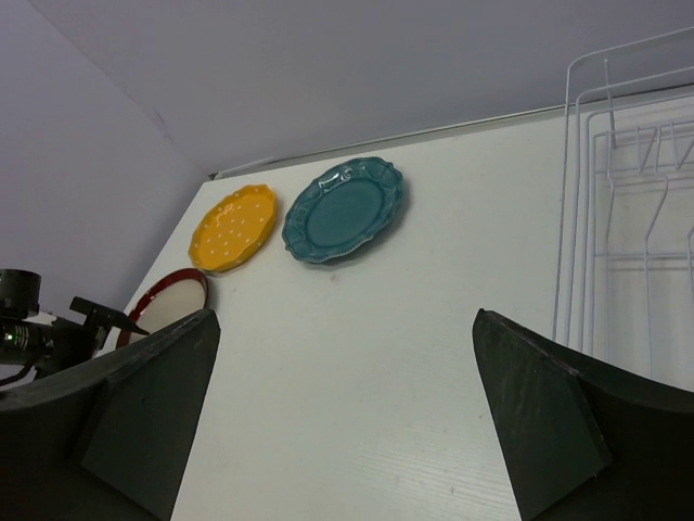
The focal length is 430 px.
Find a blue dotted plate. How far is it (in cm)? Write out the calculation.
Location: (350, 203)
Endpoints: (286, 248), (397, 171)
Apparent size = sqrt((397 - 286)**2 + (248 - 171)**2) = 135 px
Actual size ~ 20.2 cm
Depth = focal length * actual size / apparent size = 430 * 20.2 / 135 = 64.3 cm
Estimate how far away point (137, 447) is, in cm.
9.3
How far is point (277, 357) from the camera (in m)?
0.557
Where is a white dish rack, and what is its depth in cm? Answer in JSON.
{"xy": [625, 266], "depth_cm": 40.2}
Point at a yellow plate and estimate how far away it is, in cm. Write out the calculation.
Location: (234, 228)
Endpoints: (196, 267), (271, 192)
Apparent size = sqrt((271 - 196)**2 + (267 - 192)**2) = 106 px
Actual size ~ 19.0 cm
Depth = focal length * actual size / apparent size = 430 * 19.0 / 106 = 77.1 cm
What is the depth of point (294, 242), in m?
0.655
